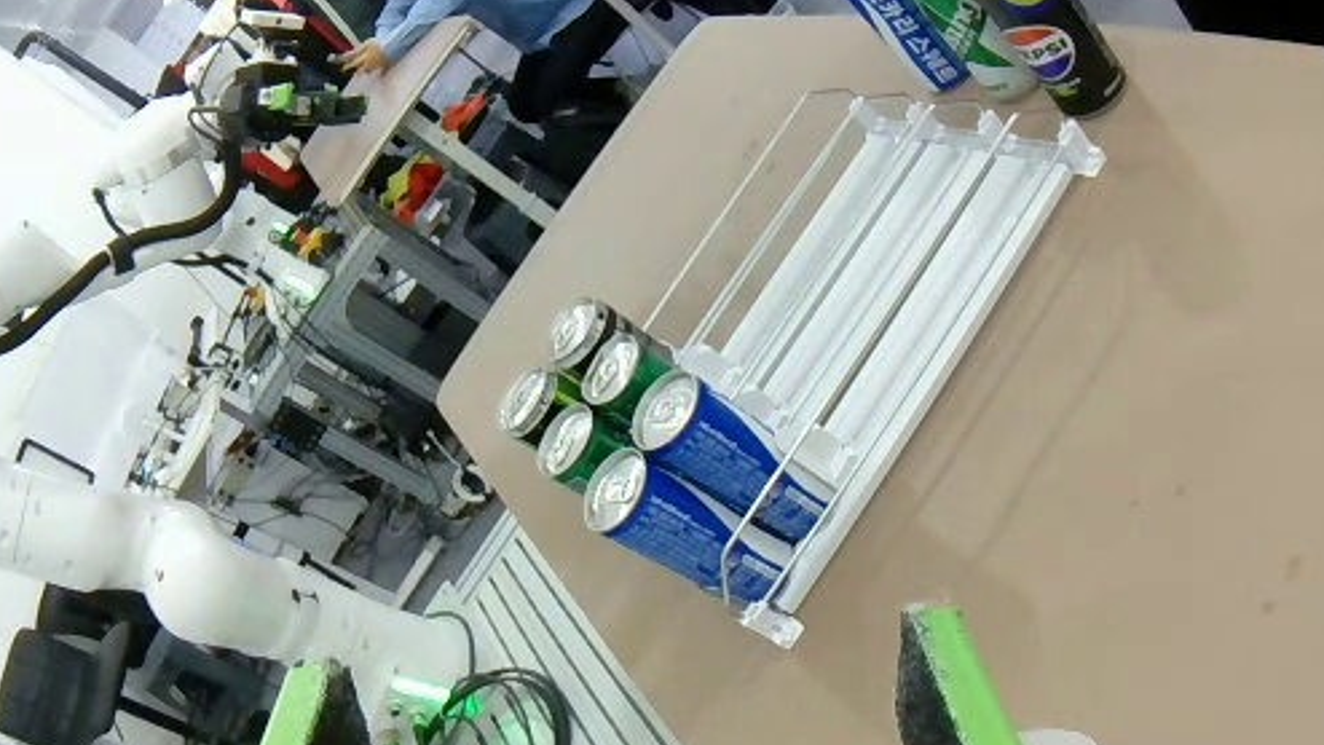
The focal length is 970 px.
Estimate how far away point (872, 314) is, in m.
0.674
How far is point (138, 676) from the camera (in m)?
3.174
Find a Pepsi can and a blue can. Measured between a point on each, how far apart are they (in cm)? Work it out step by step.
Pepsi can: pixel (1049, 25), depth ~ 56.5 cm
Blue can: pixel (641, 507), depth ~ 53.0 cm
Offset across the image ~ 39.1 cm
Depth offset = 56.5 - 53.0 = 3.5 cm
Straight-line distance = sqrt(offset across the image**2 + depth offset**2) = sqrt(39.1**2 + 3.5**2) = 39.3 cm
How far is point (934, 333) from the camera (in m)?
0.622
